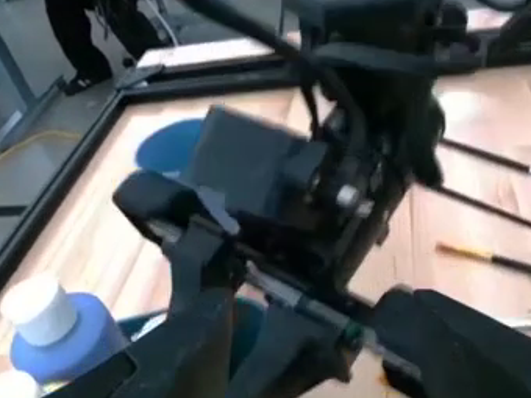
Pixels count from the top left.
Would the robot find the white cap @ (36, 306) narrow enough for its fingers, which open to 0.01 meters? Format: JSON
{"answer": false}

If someone dragged the blue paint bottle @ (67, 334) to the blue cup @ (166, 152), would that drag bring the object closer to the camera or farther from it? Format: JSON
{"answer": "farther"}

When the blue cup is moved over to the white cap @ (36, 306), does it end up farther from the camera or closer to it? Format: JSON
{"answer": "closer"}

When the blue cup is moved to the blue paint bottle, is the motion up or down in the image? Format: JSON
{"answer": "down"}

